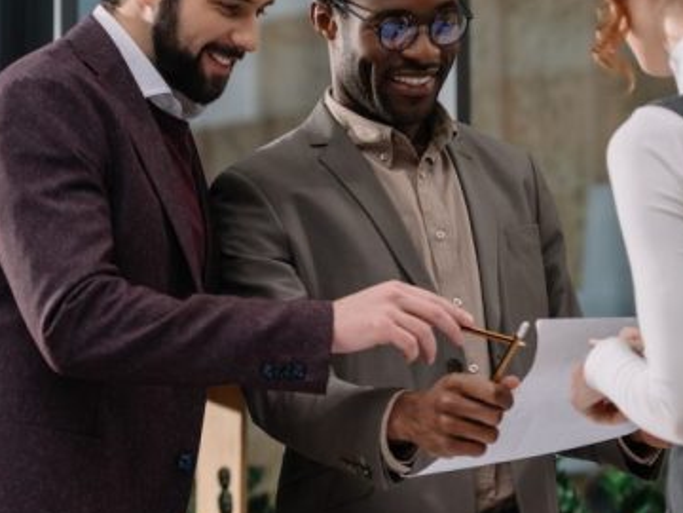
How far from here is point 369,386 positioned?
2321mm

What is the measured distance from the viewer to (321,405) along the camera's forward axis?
224 cm

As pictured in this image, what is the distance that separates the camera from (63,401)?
2.08 m

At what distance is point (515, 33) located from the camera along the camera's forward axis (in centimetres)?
502

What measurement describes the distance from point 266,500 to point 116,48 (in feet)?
7.83

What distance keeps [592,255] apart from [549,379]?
3.12 m

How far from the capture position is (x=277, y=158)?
7.99 feet

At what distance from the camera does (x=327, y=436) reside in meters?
2.24

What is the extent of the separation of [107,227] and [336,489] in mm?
430

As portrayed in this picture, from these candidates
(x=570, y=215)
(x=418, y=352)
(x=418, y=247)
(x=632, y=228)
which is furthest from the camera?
(x=570, y=215)

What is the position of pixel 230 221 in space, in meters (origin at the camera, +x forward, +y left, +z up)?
(2.37, 0.11, 0.04)

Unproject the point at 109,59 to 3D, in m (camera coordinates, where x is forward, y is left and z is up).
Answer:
(2.23, 0.23, 0.19)

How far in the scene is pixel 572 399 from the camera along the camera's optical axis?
2.01 m

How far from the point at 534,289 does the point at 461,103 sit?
216 centimetres

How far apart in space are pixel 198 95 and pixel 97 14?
0.42 feet

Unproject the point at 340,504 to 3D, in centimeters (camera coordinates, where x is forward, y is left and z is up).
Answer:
(234, 0, -25)

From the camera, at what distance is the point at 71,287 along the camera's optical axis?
1.99 metres

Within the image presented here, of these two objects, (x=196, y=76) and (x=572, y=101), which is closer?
(x=196, y=76)

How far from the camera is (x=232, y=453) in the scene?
165 inches

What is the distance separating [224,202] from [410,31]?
0.89 feet

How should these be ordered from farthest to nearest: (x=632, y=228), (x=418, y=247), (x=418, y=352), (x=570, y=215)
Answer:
(x=570, y=215)
(x=418, y=247)
(x=418, y=352)
(x=632, y=228)

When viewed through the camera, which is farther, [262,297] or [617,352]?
[262,297]

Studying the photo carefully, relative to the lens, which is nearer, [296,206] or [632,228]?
[632,228]
